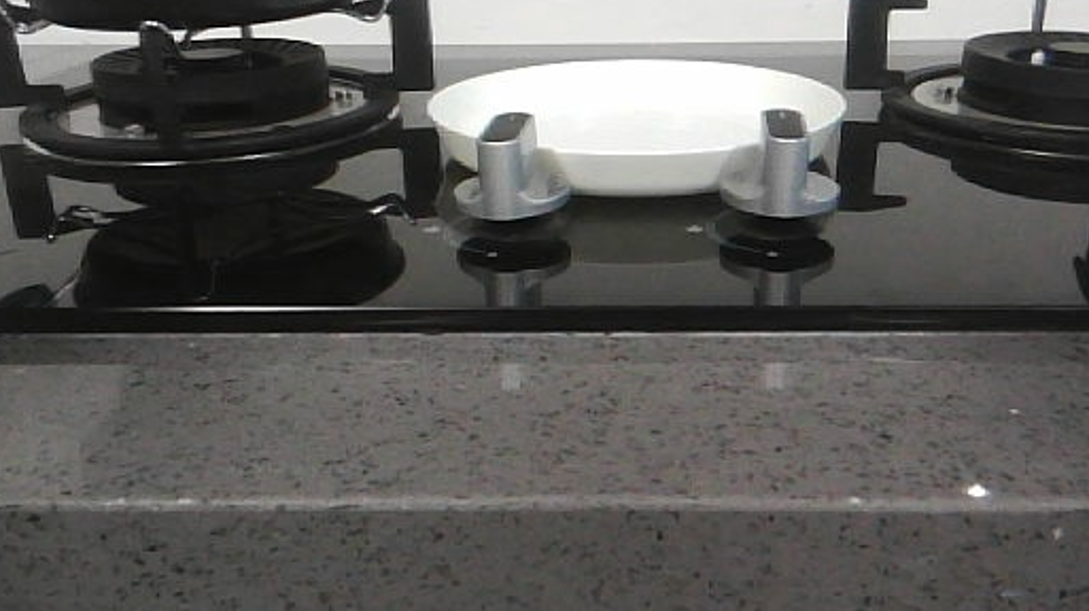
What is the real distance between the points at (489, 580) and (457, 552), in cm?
1.0
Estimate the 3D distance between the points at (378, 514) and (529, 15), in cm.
61.3
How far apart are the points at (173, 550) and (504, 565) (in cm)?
7.6
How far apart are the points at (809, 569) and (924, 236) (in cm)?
64.3
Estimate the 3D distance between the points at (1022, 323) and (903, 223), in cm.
53.8
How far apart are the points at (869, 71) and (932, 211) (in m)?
0.32
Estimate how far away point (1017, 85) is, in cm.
48.5
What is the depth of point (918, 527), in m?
0.23
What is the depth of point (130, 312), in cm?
31.6
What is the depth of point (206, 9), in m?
0.44
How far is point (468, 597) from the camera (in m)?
0.24
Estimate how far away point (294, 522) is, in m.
0.23
